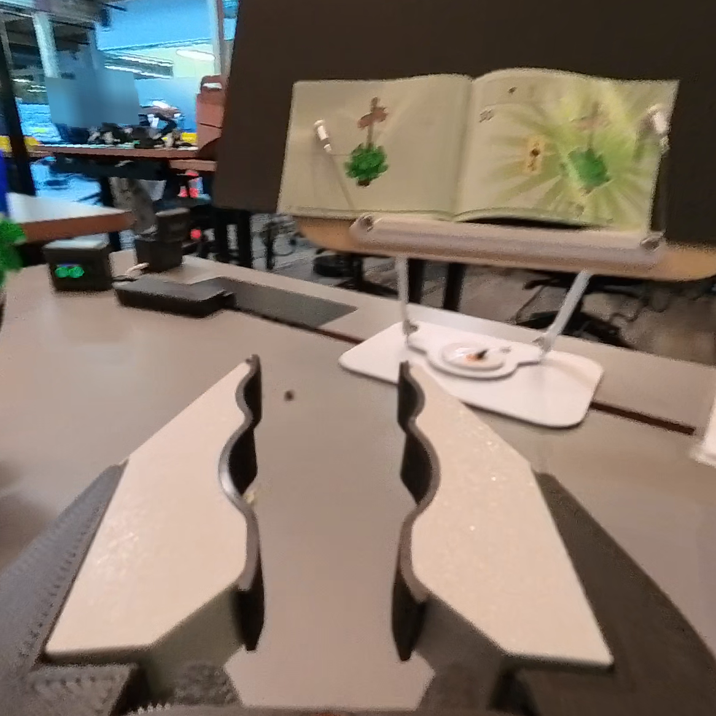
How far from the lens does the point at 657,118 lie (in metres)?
0.356

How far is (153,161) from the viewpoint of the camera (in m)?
2.526

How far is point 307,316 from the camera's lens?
0.618 meters

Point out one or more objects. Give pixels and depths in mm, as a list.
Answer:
- open instruction booklet [476, 150]: 375 mm
- grey table [125, 393]: 413 mm
- white stand [476, 368]: 472 mm

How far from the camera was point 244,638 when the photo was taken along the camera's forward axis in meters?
0.072

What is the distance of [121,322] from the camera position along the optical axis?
56.8 centimetres

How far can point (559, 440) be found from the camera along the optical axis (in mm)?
379

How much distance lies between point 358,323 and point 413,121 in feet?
0.853

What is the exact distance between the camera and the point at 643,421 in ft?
1.362

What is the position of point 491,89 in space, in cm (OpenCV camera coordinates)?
(9.2, -18.5, 37.7)

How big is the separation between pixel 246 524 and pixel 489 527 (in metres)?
0.039

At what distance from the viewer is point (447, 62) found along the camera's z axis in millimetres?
387

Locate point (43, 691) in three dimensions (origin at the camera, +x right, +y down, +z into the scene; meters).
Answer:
(-0.037, 0.039, 0.052)

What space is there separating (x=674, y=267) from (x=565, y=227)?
78 mm
